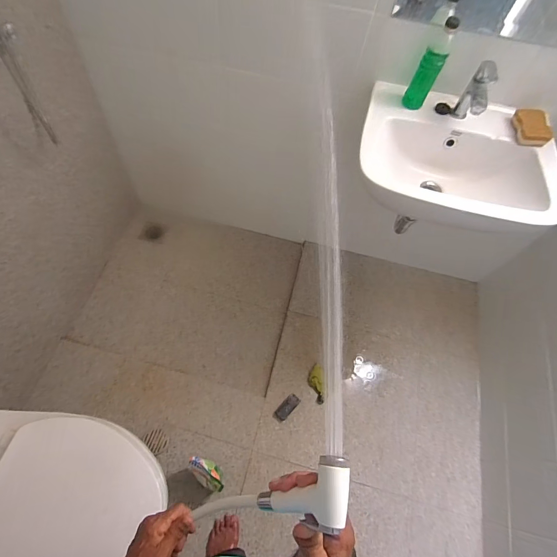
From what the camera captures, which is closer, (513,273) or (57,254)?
(57,254)

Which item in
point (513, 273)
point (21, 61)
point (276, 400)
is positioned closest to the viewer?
point (21, 61)

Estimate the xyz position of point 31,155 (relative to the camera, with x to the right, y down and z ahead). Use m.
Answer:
(-0.764, -0.377, 0.988)

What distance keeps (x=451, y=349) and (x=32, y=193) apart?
5.722 ft

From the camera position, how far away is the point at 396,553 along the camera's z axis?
108.5 cm

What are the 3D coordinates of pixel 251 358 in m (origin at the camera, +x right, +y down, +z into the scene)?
(-0.123, 0.354, 1.400)

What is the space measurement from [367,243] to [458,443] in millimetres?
961

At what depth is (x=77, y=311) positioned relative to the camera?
4.629ft

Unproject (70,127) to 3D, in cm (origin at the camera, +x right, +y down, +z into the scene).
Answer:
(-72.9, -52.2, 113.3)

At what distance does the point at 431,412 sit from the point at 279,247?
3.163 feet

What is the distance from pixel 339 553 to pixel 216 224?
1501mm

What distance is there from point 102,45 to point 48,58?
28.5cm

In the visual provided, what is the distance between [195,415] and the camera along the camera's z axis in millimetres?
1227

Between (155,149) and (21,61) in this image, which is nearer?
(21,61)

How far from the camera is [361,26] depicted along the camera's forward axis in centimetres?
90.1

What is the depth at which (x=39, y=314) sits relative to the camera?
1.21 m

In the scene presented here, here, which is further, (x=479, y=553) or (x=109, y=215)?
(x=109, y=215)

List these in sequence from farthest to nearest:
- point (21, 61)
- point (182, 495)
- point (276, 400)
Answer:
point (276, 400) > point (182, 495) > point (21, 61)

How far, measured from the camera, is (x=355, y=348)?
4.769ft

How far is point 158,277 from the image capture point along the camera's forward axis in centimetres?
157.7

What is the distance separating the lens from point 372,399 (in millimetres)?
1318

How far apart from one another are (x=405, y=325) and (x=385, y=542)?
0.84 meters

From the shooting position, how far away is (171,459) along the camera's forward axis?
1.15 meters
